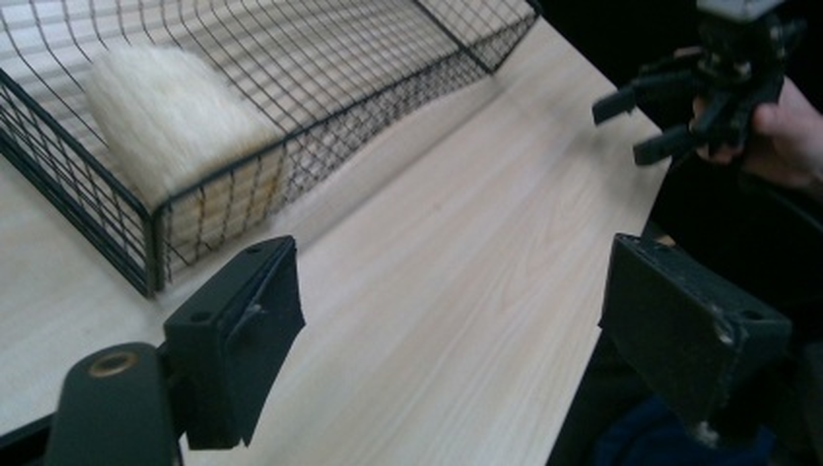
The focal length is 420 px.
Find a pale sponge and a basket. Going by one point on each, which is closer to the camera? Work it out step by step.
Pale sponge: pixel (179, 125), depth: about 17.1 cm
Basket: pixel (340, 63), depth: about 32.9 cm
Depths: 17.1 < 32.9
Closer to the camera: pale sponge
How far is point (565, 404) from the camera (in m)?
0.266
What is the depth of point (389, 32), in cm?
37.9
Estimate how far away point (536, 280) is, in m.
0.310
